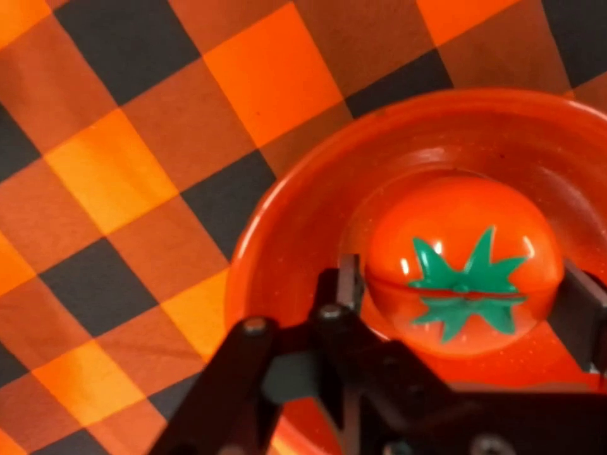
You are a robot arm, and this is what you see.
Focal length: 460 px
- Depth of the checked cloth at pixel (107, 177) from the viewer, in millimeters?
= 195
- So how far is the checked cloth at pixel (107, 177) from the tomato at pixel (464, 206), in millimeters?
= 149
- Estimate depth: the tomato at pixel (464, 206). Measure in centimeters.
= 14.1
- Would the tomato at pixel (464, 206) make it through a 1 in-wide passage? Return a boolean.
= False
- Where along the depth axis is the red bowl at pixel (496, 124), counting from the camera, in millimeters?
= 142
